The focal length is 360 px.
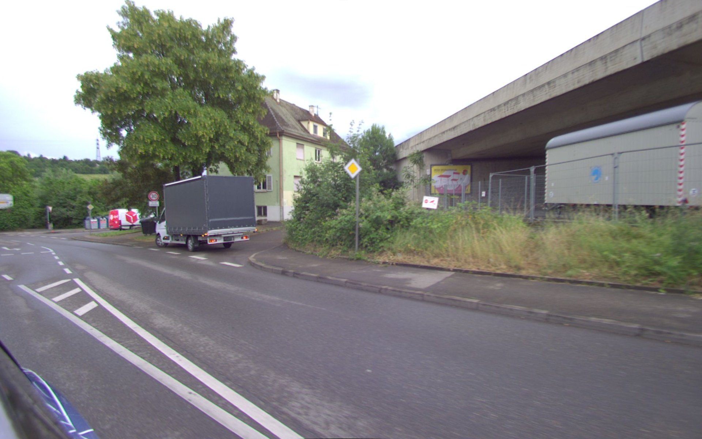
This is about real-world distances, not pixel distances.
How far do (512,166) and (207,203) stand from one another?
28130 mm

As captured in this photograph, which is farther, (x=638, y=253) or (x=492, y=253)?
(x=492, y=253)

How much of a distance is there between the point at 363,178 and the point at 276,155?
19.1m

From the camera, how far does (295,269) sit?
9756 mm

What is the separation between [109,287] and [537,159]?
34143 millimetres

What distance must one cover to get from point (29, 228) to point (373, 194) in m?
57.7

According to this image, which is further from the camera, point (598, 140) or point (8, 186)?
point (8, 186)

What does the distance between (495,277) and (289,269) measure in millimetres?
5176

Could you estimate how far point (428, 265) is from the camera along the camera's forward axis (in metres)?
8.64

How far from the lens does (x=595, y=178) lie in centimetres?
1113

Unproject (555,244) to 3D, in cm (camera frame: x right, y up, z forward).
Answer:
(441, -54, 765)

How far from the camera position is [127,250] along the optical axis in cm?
2023

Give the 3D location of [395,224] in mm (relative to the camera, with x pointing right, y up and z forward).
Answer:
(1500, -169, 11048)

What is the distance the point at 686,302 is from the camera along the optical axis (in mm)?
5033

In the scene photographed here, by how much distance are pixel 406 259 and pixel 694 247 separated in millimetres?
5398

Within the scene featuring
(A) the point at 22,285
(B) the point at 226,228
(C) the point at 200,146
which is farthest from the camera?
(C) the point at 200,146

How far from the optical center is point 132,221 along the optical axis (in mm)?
43002

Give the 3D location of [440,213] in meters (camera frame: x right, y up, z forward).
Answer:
(2.87, 0.16, 11.10)

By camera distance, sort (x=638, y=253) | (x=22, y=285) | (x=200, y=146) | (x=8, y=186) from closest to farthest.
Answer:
(x=638, y=253), (x=22, y=285), (x=200, y=146), (x=8, y=186)

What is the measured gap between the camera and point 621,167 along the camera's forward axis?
960 centimetres

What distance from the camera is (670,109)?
29.3ft

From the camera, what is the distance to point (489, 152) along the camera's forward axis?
2989 cm

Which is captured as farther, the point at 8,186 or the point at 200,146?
the point at 8,186
